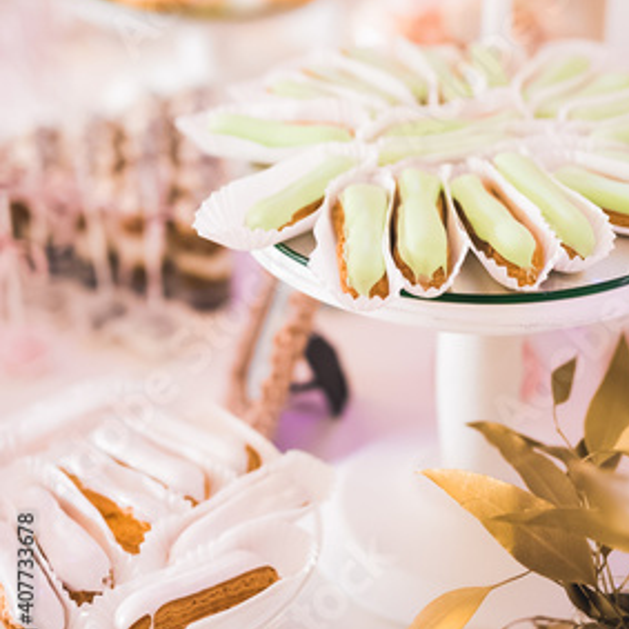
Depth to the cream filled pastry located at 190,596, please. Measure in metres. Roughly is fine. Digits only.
1.04

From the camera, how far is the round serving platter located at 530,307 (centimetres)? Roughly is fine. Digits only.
102

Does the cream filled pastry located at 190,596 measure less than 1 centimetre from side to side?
No

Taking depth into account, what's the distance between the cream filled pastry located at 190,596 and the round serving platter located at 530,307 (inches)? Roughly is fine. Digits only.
10

